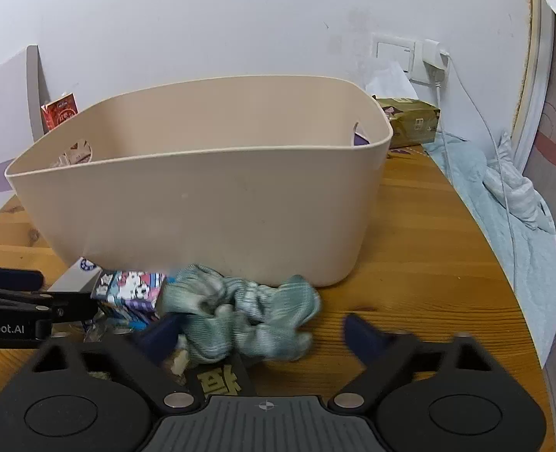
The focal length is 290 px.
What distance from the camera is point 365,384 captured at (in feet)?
0.201

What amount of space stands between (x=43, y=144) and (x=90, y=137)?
75 mm

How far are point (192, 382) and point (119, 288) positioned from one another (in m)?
0.075

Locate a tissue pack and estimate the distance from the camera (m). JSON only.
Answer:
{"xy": [411, 125], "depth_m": 0.392}

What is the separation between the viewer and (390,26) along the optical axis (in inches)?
16.80

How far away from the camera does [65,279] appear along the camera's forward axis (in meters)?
0.172

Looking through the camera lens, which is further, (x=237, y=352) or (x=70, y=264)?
(x=70, y=264)

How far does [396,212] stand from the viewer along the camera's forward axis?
286 millimetres

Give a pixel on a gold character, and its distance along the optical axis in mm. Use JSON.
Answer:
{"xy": [218, 380], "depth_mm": 126}

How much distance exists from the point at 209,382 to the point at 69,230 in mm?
148

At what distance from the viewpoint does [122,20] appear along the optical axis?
1.403 ft

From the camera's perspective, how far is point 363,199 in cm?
15.4

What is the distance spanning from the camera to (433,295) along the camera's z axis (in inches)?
7.96

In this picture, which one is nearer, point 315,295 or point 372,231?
point 315,295

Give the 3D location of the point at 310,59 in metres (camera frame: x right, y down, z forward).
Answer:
(0.065, -0.325, 0.492)

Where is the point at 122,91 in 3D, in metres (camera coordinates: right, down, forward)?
(-0.349, -0.316, 0.538)

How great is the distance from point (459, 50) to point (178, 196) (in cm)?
62.6

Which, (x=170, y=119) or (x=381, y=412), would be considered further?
(x=170, y=119)

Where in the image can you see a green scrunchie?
(245,314)

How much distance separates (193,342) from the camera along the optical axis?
133 mm

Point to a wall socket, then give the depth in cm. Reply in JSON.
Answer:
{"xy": [415, 61], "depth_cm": 46.1}
